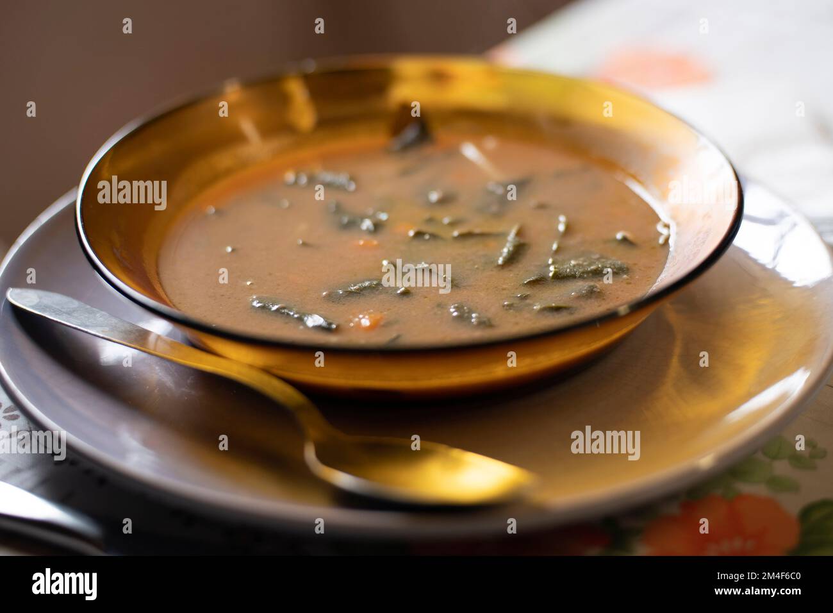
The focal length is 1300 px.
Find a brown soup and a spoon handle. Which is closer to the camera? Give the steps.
Brown soup: pixel (413, 243), depth ≈ 42.0 cm
Spoon handle: pixel (168, 350), depth ≈ 35.8 cm
Comparison: 35.8 < 42.0
Answer: spoon handle
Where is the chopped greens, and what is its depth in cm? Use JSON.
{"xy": [293, 313], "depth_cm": 37.9}
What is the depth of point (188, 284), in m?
0.401
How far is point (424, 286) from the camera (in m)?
0.390
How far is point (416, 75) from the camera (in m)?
0.513
